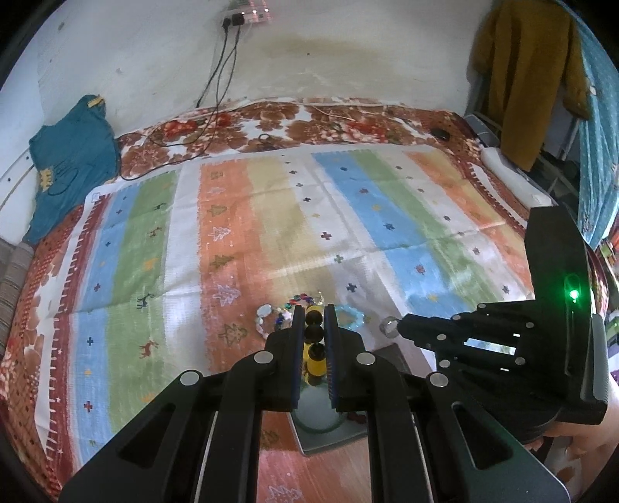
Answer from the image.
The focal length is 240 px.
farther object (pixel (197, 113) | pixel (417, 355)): pixel (197, 113)
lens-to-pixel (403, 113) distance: 89 cm
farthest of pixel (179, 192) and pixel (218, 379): pixel (179, 192)
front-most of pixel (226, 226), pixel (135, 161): pixel (226, 226)
